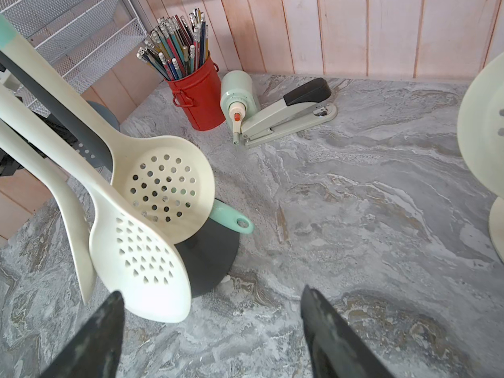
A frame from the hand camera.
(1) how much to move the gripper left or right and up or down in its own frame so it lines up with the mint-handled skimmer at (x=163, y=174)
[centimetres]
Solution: Left 5.6 cm and down 5.4 cm
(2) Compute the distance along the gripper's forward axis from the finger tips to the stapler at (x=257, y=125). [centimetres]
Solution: 34.6 cm
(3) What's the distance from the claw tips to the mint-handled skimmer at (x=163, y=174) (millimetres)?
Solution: 190 mm
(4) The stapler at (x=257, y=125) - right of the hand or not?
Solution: Yes
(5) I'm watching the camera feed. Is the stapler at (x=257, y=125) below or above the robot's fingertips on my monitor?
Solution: Above
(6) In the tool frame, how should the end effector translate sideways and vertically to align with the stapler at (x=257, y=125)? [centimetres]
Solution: Right 6.3 cm and down 7.2 cm
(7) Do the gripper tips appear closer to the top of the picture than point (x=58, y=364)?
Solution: Yes
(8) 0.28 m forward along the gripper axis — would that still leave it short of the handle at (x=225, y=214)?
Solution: No
